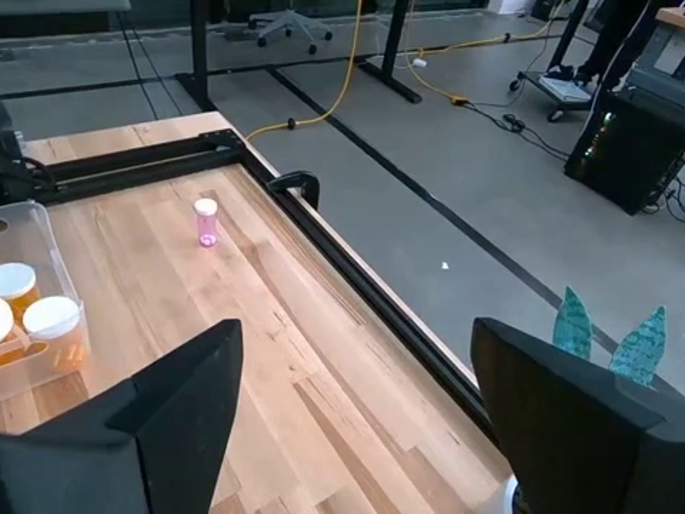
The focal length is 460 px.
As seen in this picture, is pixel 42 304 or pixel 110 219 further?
pixel 110 219

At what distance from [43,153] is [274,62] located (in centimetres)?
305.2

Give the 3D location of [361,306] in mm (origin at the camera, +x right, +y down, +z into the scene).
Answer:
(23, 61, 579)

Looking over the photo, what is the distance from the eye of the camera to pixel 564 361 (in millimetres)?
82

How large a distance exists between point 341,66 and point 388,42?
0.405 metres

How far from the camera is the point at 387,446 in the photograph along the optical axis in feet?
1.479

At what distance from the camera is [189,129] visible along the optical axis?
0.821m

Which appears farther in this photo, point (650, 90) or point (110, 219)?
point (650, 90)

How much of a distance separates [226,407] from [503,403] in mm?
55

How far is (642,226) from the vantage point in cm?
254.2

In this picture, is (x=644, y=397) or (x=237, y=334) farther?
(x=237, y=334)

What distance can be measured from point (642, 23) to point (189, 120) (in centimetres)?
310.9

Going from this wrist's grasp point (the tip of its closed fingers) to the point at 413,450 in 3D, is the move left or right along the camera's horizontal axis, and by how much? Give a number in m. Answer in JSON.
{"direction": "right", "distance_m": 0.063}

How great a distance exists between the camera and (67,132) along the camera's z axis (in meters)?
2.327

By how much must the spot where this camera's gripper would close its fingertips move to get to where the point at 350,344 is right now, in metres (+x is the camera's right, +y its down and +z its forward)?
(0.003, 0.082, 0.424)

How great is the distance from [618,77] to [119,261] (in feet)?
11.109

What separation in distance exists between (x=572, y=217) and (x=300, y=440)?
244.1cm

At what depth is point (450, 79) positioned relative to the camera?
147.52 inches

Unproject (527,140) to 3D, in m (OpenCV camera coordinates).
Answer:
(1.223, -0.773, 3.118)

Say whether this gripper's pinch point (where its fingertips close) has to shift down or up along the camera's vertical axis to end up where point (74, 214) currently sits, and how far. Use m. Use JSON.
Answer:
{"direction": "up", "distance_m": 0.077}

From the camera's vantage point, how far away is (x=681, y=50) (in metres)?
2.663

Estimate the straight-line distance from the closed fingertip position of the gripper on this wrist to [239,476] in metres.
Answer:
0.357

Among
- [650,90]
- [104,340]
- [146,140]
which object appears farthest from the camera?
[650,90]

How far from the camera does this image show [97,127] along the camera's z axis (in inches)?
94.29

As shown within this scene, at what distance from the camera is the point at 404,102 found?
3.281 meters

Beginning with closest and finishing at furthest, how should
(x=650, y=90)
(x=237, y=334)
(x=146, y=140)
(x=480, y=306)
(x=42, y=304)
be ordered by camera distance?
(x=237, y=334), (x=42, y=304), (x=146, y=140), (x=480, y=306), (x=650, y=90)

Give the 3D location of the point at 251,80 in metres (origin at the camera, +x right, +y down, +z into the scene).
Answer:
(-0.631, -1.224, 3.171)
